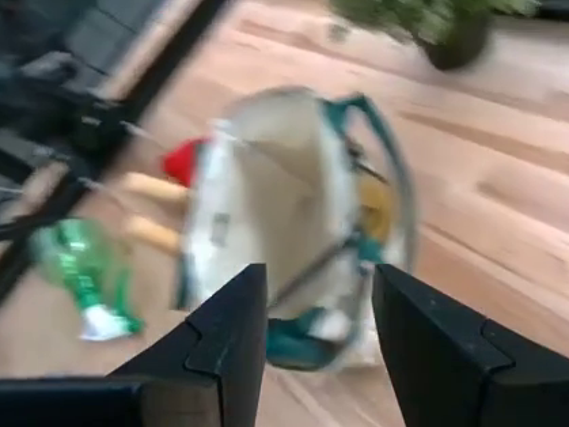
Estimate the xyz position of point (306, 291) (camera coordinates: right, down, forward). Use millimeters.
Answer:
(13, 47, 268)

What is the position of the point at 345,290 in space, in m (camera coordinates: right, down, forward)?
(0.036, 0.045, 0.262)

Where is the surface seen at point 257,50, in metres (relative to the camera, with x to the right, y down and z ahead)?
(-0.040, -0.238, 0.640)

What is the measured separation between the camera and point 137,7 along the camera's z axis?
9.973 ft

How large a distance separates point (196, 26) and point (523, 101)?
1.792ft

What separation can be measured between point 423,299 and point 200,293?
238 millimetres

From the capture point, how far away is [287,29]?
624 mm

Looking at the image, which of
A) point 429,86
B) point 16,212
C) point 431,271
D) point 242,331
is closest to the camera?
point 242,331

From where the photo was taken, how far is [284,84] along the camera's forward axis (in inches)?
22.69

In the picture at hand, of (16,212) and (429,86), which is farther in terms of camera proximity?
(16,212)

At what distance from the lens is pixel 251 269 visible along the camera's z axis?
4.01 inches

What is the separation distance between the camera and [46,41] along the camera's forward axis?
1.607 feet

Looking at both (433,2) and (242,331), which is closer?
(242,331)

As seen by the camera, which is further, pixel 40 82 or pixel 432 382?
pixel 40 82

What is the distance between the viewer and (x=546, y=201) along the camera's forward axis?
1.162 feet

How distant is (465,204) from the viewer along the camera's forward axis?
38.8 centimetres

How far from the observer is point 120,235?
61.8 cm

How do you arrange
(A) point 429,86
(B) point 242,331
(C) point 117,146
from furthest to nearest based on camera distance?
(C) point 117,146 > (A) point 429,86 > (B) point 242,331

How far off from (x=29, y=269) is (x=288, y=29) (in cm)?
54.9

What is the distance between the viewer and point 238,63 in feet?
2.135

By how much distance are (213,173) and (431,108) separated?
240mm

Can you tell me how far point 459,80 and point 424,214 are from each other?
0.150m

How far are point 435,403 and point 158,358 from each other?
46 millimetres
